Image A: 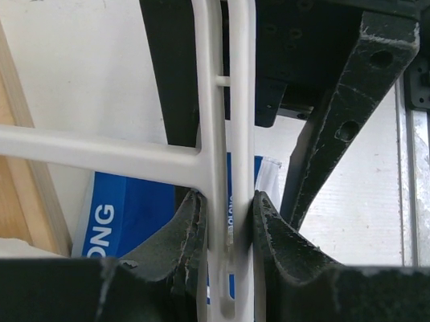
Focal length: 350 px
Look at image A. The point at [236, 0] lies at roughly 10.8cm from the camera.
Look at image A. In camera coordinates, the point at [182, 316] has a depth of 7.8cm.
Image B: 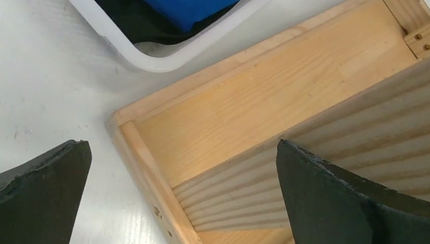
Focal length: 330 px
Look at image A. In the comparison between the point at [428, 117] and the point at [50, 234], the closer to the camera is the point at [50, 234].
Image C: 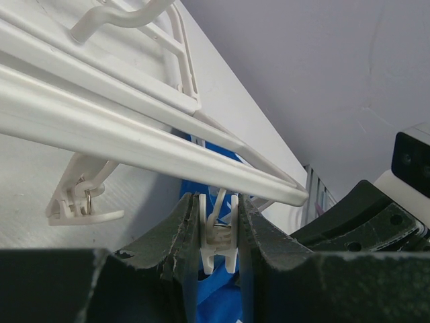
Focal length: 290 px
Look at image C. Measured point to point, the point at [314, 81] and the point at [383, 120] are 15.9cm apart.
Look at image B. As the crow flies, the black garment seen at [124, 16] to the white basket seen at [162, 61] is 11.7cm.
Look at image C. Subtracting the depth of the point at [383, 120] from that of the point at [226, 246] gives -44.4cm.
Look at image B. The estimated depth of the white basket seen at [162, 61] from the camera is 29.5cm.
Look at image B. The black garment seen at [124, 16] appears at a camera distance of 37.1cm.
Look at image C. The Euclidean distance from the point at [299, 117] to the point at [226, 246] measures 54.4cm.
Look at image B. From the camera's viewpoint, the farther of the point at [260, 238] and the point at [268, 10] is the point at [268, 10].
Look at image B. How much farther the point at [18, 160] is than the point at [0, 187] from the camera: 23.4cm.
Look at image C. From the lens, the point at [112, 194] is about 27.3cm away.
